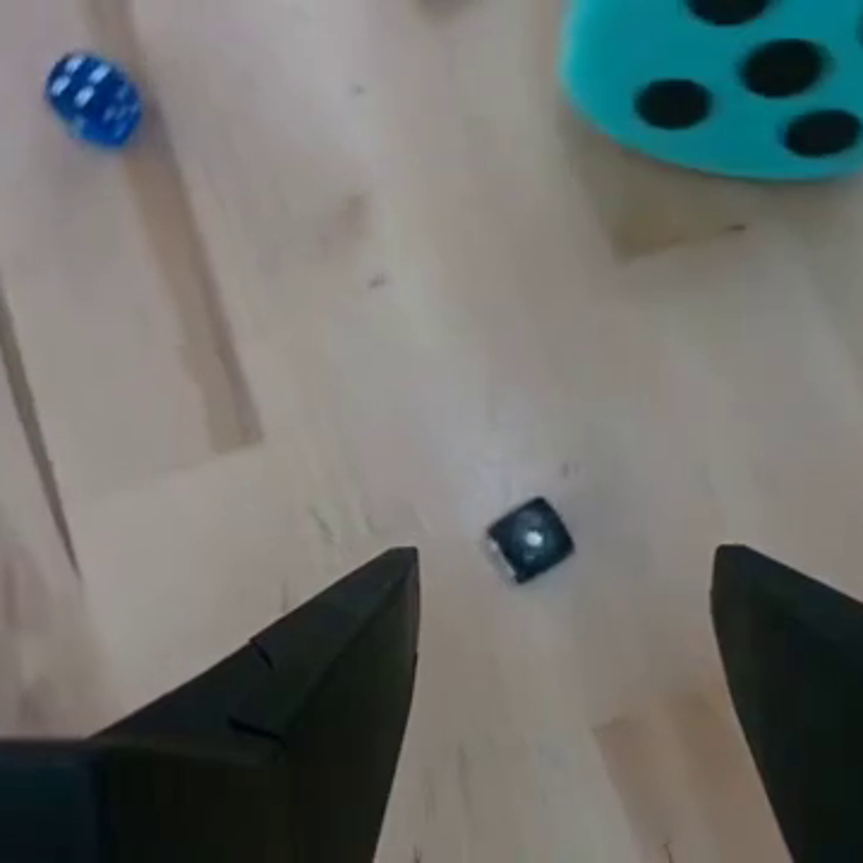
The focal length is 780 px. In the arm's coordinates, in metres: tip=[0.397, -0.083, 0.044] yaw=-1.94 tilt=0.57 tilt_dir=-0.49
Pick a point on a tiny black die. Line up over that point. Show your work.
Tiny black die: pixel (533, 540)
Where the gripper would land: (532, 587)
Gap right in the image ≈ 0.000 m
Gap up in the image ≈ 0.009 m
Image right, in the arm's axes = (cos(yaw), sin(yaw)) = (cos(-1.94), sin(-1.94)) = (-0.361, -0.933)
Image up, in the arm's axes = (-sin(yaw), cos(yaw)) = (0.933, -0.361)
Move = gap right · image right + gap up · image up = 0.000 · (-0.361, -0.933) + 0.009 · (0.933, -0.361) = (0.008, -0.003) m
Target = tip + move = (0.397, -0.083) + (0.008, -0.003) = (0.405, -0.086) m
Length of the move = √(0.008² + (-0.003)²) = 0.009 m
Lined up to begin with (within 0.02 m)? 0.009 < 0.02, so yes
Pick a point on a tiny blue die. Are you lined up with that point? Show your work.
Tiny blue die: pixel (92, 99)
Where the gripper would land: (532, 587)
Gap right in the image ≈ -0.098 m
Gap up in the image ≈ 0.106 m
Image right, in the arm's axes = (cos(yaw), sin(yaw)) = (cos(-1.94), sin(-1.94)) = (-0.361, -0.933)
Image up, in the arm's axes = (-sin(yaw), cos(yaw)) = (0.933, -0.361)
Move = gap right · image right + gap up · image up = -0.098 · (-0.361, -0.933) + 0.106 · (0.933, -0.361) = (0.134, 0.053) m
Target = tip + move = (0.397, -0.083) + (0.134, 0.053) = (0.531, -0.030) m
Length of the move = √(0.134² + 0.053²) = 0.144 m
Lined up (within 0.02 m)? 0.144 ≥ 0.02, so no
